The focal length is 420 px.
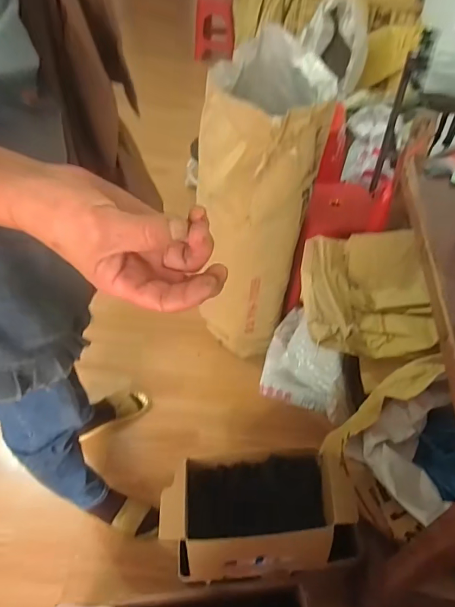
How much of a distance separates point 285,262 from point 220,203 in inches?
11.88

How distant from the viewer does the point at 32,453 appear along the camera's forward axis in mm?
805

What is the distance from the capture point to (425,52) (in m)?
1.277

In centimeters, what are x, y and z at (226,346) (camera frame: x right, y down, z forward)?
(0.4, 16.5, 148.7)

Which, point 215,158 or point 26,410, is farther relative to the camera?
point 215,158

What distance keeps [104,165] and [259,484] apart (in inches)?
23.69

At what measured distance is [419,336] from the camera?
90.4 cm

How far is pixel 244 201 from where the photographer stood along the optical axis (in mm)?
1096

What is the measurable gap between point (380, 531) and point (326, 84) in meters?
1.073

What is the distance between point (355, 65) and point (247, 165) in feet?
5.704

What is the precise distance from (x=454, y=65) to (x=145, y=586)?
1.568 meters

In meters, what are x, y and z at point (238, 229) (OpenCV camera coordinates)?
(0.036, -0.175, 1.145)

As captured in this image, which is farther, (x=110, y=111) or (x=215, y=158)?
(x=215, y=158)

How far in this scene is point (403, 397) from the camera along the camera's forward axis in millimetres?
747

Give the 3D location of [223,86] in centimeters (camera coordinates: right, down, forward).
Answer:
(0.0, -48.2, 107.6)

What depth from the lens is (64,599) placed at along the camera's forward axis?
936 millimetres

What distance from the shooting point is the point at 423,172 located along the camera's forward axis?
2.874 feet

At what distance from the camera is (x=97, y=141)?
2.450 ft

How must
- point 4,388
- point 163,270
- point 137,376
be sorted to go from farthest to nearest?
point 137,376
point 4,388
point 163,270

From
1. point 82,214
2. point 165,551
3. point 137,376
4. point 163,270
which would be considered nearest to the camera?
point 82,214

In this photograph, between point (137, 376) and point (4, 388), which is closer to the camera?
point (4, 388)

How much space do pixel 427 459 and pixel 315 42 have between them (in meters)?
2.190

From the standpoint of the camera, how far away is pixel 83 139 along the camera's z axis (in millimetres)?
739
